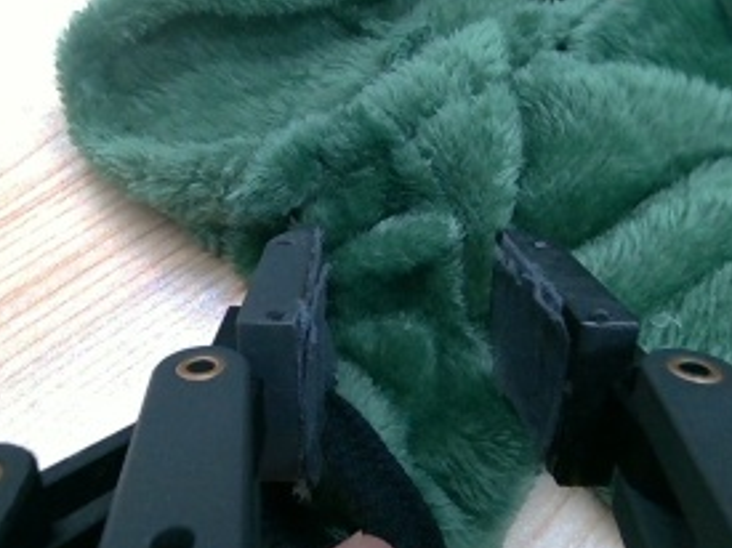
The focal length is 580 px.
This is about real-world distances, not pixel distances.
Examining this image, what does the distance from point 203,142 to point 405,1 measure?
65 millimetres

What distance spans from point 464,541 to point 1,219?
0.104 m

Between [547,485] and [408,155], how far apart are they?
0.068 m

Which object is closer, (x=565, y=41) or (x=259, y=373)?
(x=259, y=373)

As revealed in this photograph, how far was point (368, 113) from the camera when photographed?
9.7 cm

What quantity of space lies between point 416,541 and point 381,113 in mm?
68

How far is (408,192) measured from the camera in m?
0.099

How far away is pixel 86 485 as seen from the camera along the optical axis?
0.066 m

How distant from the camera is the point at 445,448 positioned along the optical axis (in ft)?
0.305

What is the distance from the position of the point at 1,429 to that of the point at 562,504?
102mm

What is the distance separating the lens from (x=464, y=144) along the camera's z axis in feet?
0.347

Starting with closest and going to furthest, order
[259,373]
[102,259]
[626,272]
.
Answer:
[259,373]
[626,272]
[102,259]

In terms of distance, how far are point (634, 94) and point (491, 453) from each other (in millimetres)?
69

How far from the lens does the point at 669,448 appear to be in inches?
2.41

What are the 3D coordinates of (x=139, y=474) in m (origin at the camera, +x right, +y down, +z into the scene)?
(-0.021, 0.019, 0.054)

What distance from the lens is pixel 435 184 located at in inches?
3.85

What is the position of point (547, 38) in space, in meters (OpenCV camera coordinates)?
(0.035, -0.046, 0.113)

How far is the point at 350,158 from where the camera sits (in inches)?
3.77

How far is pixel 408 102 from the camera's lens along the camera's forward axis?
0.102 meters

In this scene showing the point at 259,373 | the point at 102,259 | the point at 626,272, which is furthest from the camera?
the point at 102,259

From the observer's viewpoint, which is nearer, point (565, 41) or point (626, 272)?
point (626, 272)

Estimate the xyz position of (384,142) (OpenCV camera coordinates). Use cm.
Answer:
(0.3, -2.3, 10.2)

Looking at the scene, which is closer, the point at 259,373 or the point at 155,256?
the point at 259,373
